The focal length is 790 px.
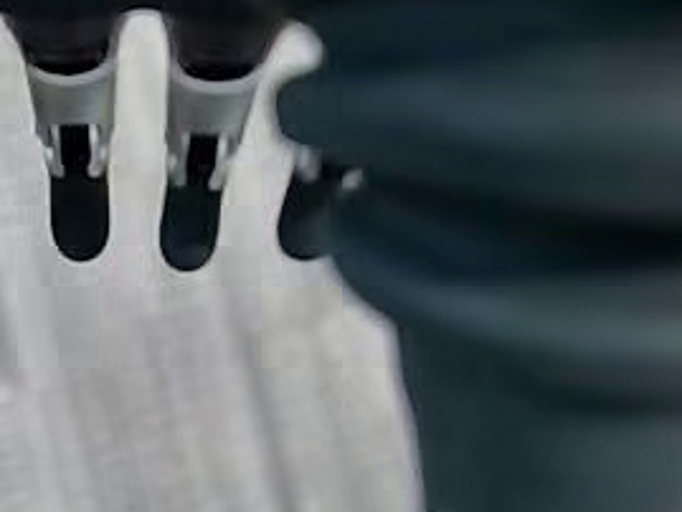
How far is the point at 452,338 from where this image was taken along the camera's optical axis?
0.058 metres

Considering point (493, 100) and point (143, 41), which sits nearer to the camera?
point (493, 100)

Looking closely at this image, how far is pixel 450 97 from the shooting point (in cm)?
5.5

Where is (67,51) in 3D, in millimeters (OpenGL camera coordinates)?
(-41, 30, -117)

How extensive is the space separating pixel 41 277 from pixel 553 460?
0.620m

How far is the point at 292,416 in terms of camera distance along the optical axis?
2.582 feet

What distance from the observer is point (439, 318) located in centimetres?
5.8

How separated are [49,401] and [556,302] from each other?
609 millimetres

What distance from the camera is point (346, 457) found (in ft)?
2.728

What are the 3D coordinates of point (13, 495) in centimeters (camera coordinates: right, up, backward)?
(-25.1, -18.3, -56.0)

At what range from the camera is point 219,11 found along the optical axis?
0.278 feet

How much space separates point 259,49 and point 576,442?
0.206ft

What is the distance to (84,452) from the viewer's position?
61.1 centimetres

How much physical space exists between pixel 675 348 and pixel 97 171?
0.462 ft

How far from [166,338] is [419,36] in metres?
0.665

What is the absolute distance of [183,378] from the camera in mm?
699

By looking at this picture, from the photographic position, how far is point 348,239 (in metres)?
0.065

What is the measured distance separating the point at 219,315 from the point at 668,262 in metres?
0.706

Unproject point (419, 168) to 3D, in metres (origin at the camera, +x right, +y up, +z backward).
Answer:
(0.005, 0.006, -0.057)

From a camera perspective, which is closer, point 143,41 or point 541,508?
point 541,508
